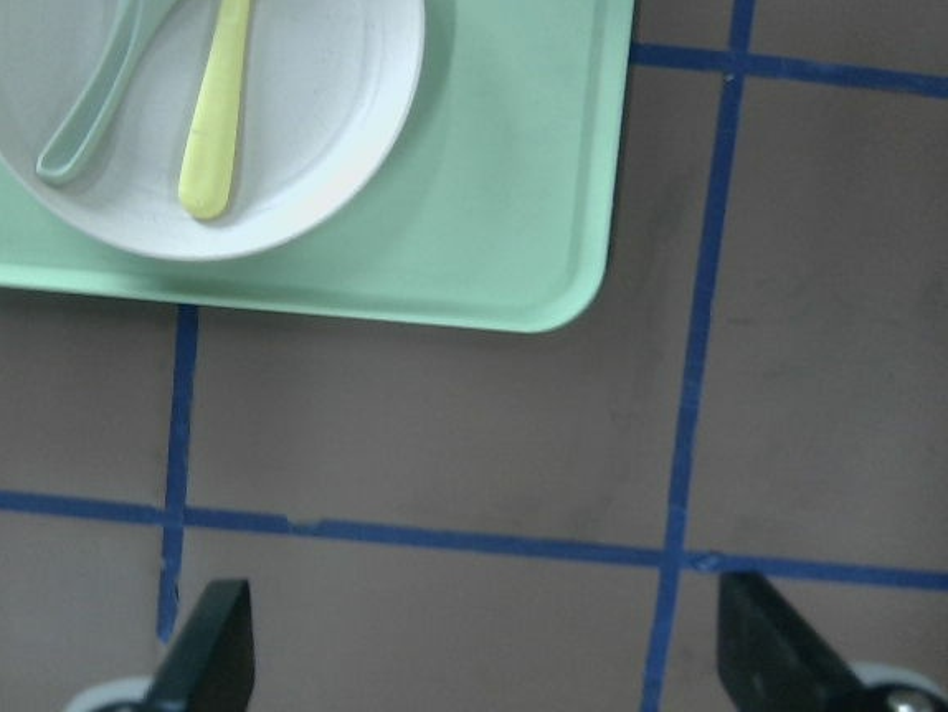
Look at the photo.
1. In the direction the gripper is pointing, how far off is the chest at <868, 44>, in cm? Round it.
I can't find the chest in this picture.
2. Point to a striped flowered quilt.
I don't see any striped flowered quilt in this image.
